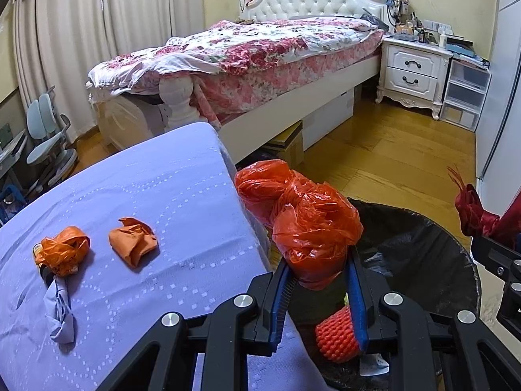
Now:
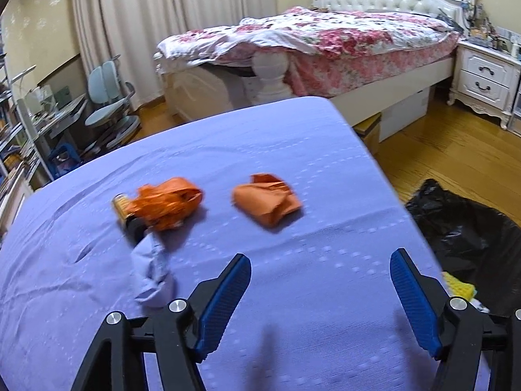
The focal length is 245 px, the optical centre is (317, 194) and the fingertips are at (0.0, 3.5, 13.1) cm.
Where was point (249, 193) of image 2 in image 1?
[117, 237]
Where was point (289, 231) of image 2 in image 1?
[147, 271]
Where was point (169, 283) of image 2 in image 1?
[69, 322]
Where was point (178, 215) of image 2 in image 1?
[71, 262]
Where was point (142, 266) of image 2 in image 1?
[51, 309]
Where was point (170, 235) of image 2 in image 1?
[71, 279]
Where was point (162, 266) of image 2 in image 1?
[62, 308]
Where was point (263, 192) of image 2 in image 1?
[125, 235]
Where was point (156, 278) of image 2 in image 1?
[60, 318]
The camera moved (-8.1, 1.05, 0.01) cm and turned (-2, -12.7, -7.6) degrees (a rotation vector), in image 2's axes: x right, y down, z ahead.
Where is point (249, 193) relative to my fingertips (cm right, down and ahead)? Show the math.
Same point in image 1: (117, 237)
Lens distortion: too large to triangulate
Depth: about 18.5 cm
Right of the camera: about -5.4 cm
Down from the camera: about -0.1 cm
Offset = (right, down, depth) - fingertips = (-5.4, -0.1, 18.5) - (0.0, 3.5, 13.1) = (-5.4, -3.6, 5.4) cm
Between the fingers? no
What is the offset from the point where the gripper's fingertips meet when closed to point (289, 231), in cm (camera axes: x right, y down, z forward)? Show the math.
Same point in image 1: (147, 271)
Lens distortion: too large to triangulate
Depth: about 17.4 cm
Right of the camera = (x - centre x) * depth / focal length = (289 - 317) * 17.4 / 245 = -2.0 cm
Down from the camera = (y - centre y) * depth / focal length = (231 - 194) * 17.4 / 245 = 2.6 cm
Offset = (right, down, depth) - fingertips = (-2.0, 2.6, 17.4) - (0.0, 3.5, 13.1) = (-2.0, -0.9, 4.3) cm
Between the fingers? no
